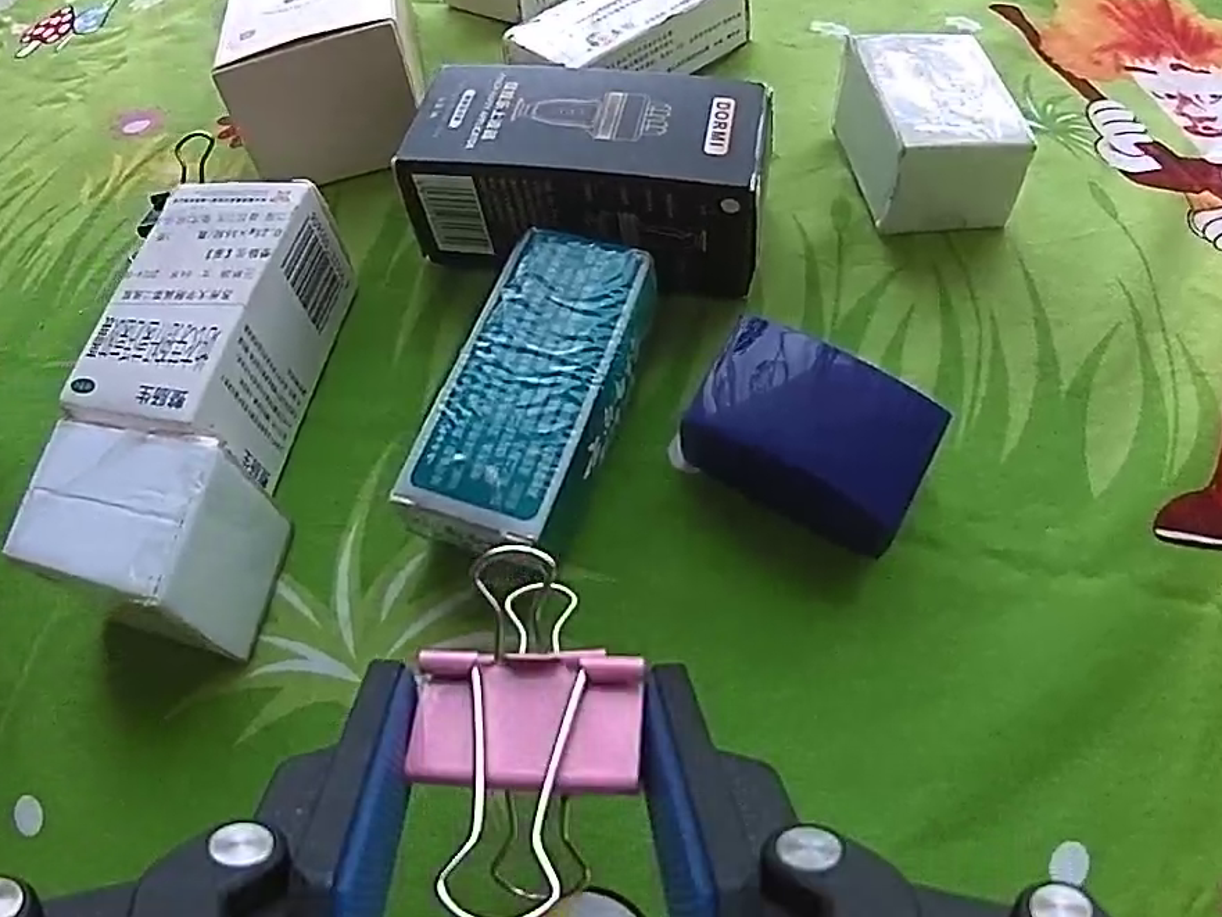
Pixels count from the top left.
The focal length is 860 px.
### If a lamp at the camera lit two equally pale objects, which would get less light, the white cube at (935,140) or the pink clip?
the white cube

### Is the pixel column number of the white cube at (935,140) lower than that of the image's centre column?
no

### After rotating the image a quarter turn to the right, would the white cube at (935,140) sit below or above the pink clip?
below

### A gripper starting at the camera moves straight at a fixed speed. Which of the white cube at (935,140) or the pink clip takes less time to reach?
the pink clip

